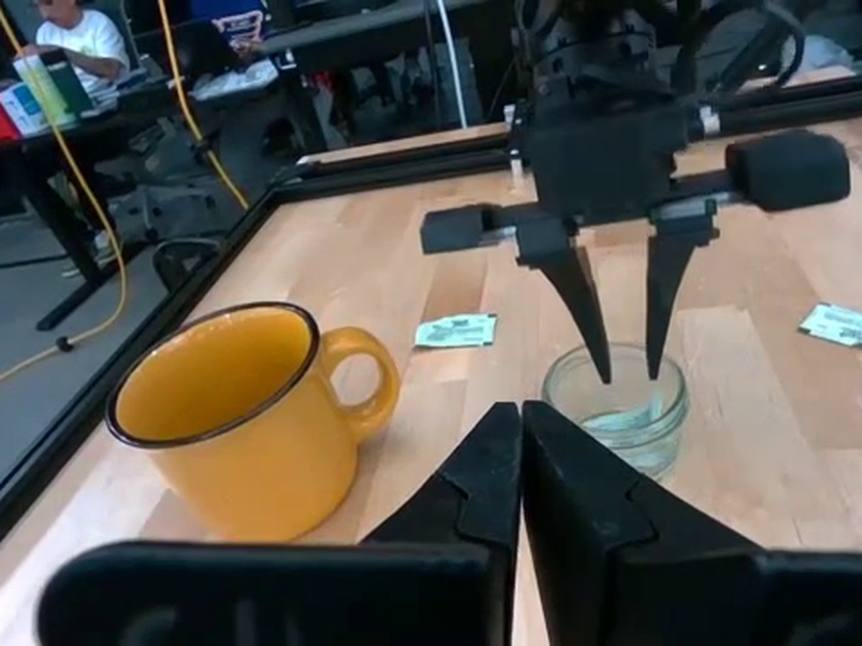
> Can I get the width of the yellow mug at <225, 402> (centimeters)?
About 11.7 cm.
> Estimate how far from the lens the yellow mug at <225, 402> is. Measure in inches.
About 13.8 in.
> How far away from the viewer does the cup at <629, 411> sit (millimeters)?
About 296 mm.
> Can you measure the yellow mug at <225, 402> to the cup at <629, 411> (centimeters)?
About 23.4 cm.
